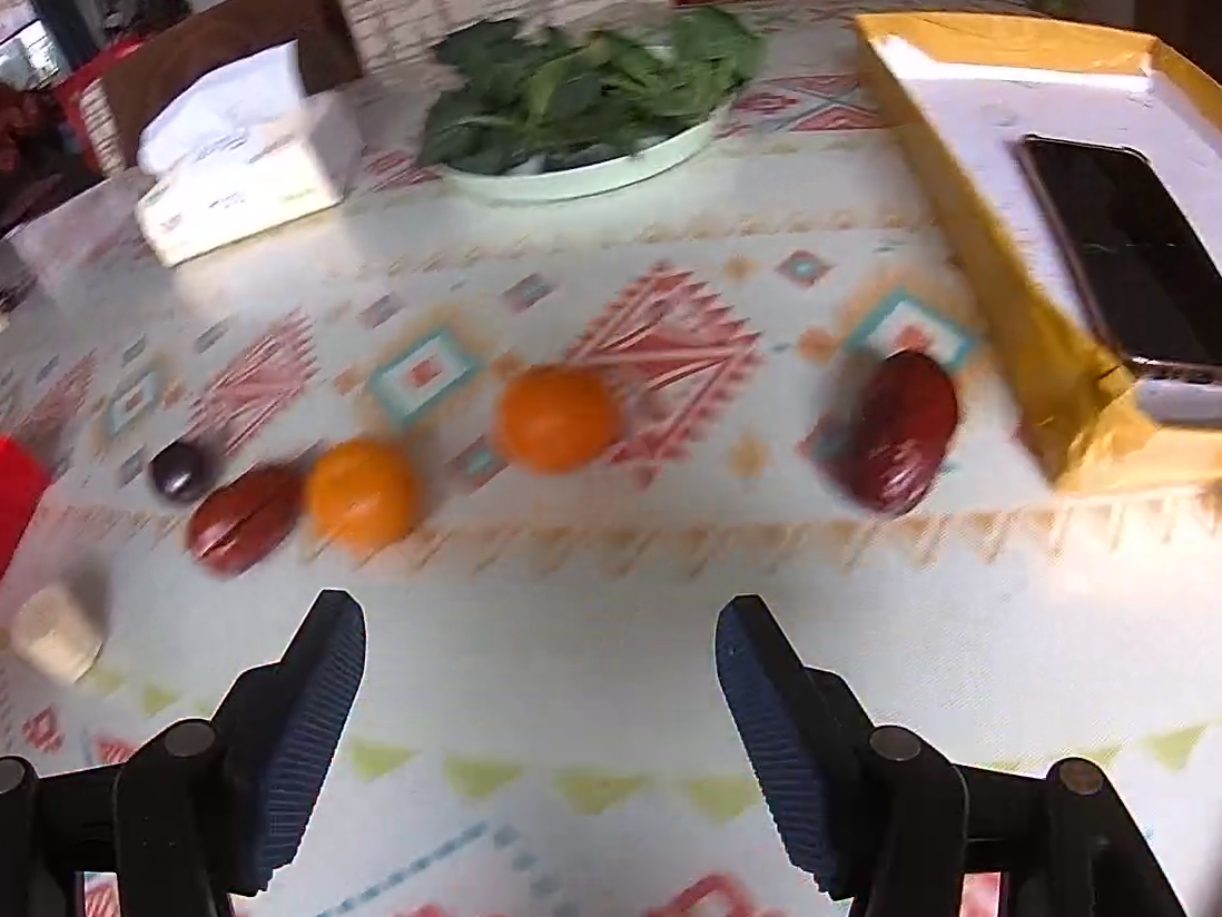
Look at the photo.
Width-wise, the orange near (557, 414) comes in at 3.6 centimeters.
Along the camera's viewing axis, the red date near (909, 414) is 15.8 centimeters out.
Of the orange near (557, 414) and the yellow-rimmed box near (1094, 439), the one farther from the camera is the orange.
The z-distance from the camera to the tissue box near (284, 168) is 36.9 centimeters.
